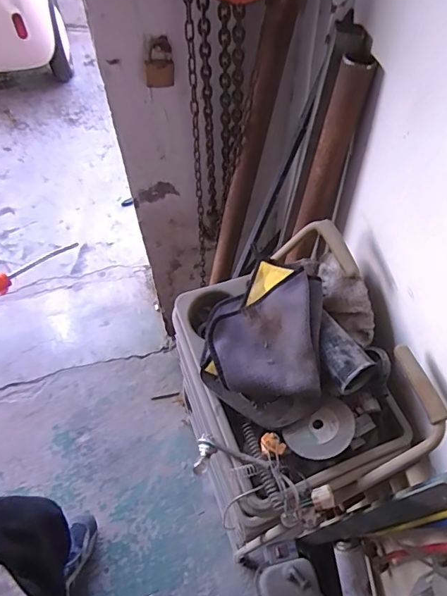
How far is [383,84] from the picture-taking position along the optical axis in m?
0.597

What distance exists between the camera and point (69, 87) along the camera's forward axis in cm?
261.0

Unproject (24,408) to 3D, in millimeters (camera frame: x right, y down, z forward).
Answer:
(-596, 337, 1468)

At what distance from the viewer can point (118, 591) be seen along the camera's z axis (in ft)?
3.957

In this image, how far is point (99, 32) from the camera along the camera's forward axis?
0.737 metres

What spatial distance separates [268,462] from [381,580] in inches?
20.31

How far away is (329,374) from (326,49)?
48.8 centimetres

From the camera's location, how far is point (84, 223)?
1957 millimetres

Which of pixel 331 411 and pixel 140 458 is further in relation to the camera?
pixel 140 458

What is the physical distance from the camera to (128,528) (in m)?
1.281

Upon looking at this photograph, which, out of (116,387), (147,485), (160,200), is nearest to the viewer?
(160,200)

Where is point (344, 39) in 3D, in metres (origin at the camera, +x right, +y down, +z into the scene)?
(0.168, -0.352, 0.596)

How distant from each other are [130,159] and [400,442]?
73.7 cm

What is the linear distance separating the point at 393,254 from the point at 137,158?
562 millimetres

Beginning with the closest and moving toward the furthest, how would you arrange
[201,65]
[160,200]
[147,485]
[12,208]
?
[201,65]
[160,200]
[147,485]
[12,208]

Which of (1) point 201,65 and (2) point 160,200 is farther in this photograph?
(2) point 160,200

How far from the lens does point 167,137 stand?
0.908m

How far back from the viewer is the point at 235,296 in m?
0.750

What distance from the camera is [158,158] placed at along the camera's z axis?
95.1 centimetres

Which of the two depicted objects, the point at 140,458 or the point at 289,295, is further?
the point at 140,458

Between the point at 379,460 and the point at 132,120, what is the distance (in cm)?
72.6

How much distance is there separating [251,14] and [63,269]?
4.285 ft

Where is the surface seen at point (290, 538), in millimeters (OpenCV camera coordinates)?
(170, 590, 1096)
